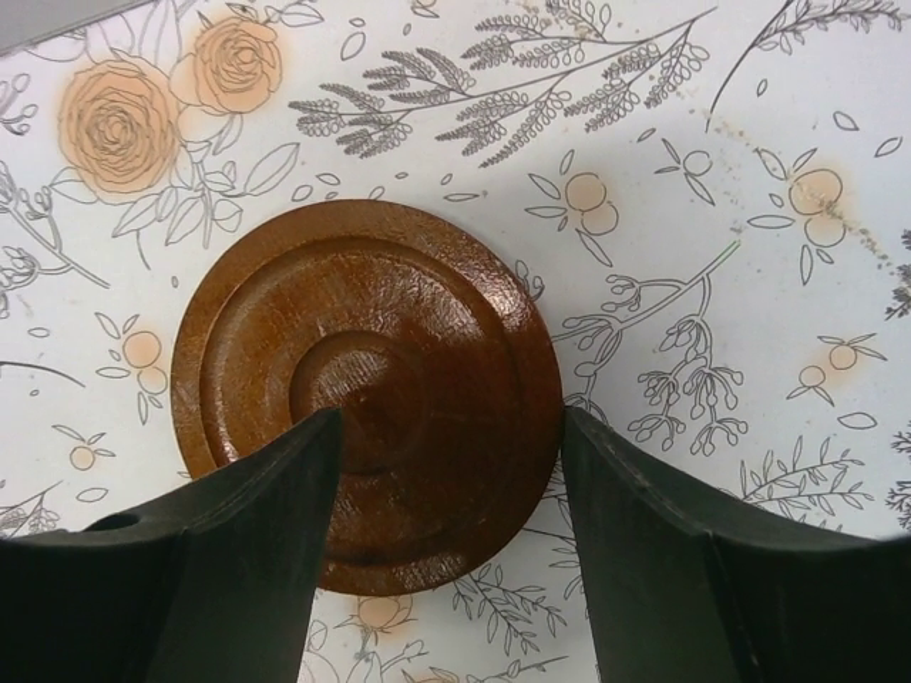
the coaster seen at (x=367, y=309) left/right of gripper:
Left.
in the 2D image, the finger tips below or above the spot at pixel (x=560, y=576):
Above.
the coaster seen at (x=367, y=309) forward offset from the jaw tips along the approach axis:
2.3 centimetres.
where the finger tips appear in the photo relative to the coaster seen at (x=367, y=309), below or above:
Below.
